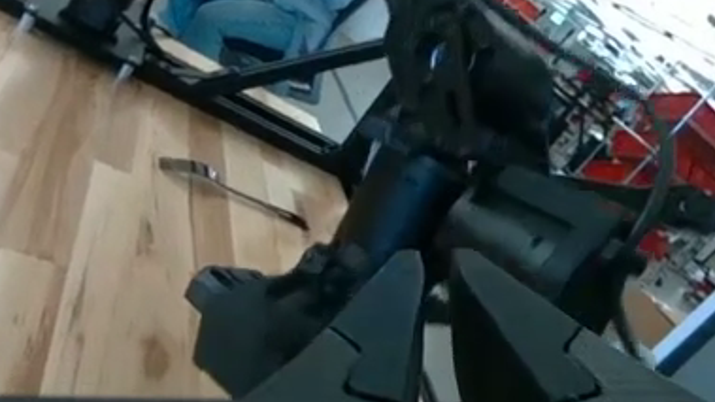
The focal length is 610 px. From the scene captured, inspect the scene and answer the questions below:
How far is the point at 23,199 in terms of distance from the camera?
45.1cm

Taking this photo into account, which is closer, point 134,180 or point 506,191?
point 506,191

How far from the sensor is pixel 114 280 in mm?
442

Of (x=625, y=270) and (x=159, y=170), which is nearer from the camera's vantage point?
(x=625, y=270)

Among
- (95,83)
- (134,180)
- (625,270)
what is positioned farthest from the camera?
(95,83)

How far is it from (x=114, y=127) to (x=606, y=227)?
0.501 metres

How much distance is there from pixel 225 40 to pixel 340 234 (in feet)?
6.635

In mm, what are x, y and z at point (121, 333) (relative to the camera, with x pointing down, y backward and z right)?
(86, -409, -153)

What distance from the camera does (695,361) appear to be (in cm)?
127.7

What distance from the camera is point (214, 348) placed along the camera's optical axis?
26.8cm

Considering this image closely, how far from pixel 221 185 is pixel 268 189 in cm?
7.4

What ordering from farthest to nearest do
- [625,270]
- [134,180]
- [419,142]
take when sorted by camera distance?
[134,180] > [419,142] > [625,270]

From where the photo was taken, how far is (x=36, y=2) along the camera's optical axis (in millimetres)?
653

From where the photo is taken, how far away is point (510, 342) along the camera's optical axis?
7.1 cm

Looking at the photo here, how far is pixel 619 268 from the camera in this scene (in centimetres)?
24.2

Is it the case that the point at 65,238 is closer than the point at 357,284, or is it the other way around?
the point at 357,284

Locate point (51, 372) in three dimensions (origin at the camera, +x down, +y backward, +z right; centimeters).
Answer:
(9.7, -35.7, -17.3)

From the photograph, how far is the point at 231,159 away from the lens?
0.701 meters

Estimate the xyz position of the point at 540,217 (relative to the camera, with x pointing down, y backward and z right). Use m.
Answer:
(0.007, -0.246, 0.074)

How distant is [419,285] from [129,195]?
0.487 metres

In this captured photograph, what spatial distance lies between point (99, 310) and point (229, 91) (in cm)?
39.5

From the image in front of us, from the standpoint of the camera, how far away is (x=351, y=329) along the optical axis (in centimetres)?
7.4

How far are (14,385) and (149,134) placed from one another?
338 millimetres
